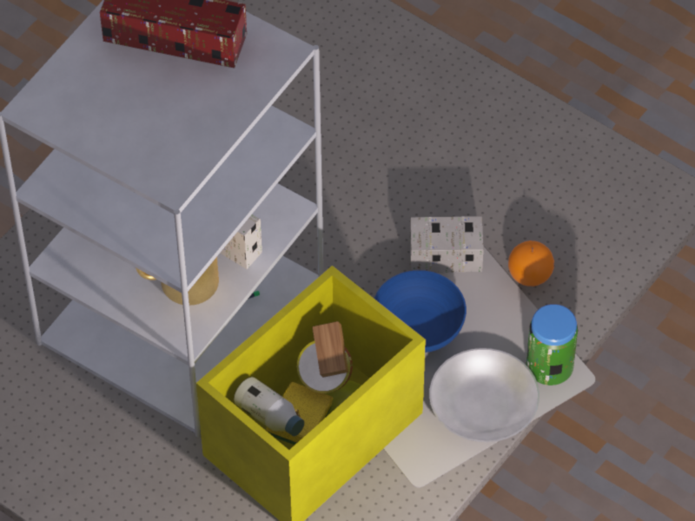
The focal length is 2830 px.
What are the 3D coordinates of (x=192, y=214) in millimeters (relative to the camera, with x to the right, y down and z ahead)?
(-234, -69, 4275)

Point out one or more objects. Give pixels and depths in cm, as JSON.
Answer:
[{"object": "block", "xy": [330, 349], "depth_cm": 441.2}, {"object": "bowl", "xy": [484, 395], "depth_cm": 457.4}]

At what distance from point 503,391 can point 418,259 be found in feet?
0.894

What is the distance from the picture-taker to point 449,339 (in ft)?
15.029

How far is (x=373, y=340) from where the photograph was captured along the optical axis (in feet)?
14.727

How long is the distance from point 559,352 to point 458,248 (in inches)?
10.92

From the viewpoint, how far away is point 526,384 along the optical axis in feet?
14.973

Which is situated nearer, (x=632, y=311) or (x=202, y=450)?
(x=202, y=450)

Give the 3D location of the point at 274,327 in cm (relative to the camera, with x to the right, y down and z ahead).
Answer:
(-11.4, 10.5, 439.9)

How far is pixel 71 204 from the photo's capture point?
4.286 meters

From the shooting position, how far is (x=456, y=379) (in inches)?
180.41

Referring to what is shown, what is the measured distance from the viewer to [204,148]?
4091mm

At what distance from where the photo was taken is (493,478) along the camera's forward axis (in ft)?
17.861

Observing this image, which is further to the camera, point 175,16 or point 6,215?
point 6,215

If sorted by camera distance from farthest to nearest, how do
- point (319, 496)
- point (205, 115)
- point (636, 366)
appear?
point (636, 366), point (319, 496), point (205, 115)

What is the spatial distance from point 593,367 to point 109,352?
4.277ft

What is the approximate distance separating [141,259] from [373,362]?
19.63 inches

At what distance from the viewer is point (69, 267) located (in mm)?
4467
